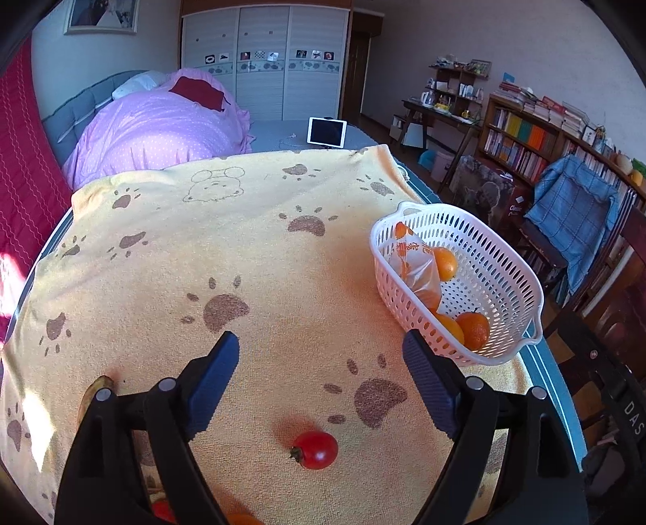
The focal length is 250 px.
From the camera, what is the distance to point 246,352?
194mm

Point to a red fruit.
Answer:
(163, 511)

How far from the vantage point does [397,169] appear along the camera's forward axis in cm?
42.8

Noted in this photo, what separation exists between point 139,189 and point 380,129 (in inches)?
169.00

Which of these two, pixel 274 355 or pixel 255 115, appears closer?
pixel 274 355

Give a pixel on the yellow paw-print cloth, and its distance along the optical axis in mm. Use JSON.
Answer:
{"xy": [242, 250], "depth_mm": 268}

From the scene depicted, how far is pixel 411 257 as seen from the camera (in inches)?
7.77

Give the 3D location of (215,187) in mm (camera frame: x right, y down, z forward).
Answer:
(-170, -127, 362)

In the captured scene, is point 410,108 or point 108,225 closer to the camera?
point 108,225

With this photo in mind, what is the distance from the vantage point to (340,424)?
0.526 feet

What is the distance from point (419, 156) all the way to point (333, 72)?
174.0 centimetres

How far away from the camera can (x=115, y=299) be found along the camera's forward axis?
7.86 inches

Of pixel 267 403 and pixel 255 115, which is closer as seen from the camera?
pixel 267 403

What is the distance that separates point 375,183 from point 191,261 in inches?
12.22

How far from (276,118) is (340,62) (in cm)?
129.1

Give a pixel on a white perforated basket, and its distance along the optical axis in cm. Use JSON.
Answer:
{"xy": [505, 259], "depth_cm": 22.4}

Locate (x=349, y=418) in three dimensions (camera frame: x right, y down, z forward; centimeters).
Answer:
(2.2, 11.6, 16.4)

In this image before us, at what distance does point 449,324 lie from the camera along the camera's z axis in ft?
0.624

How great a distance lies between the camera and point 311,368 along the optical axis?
191mm

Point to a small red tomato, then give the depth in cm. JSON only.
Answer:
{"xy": [315, 449], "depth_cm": 12.7}

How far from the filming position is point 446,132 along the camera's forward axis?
7.994 feet
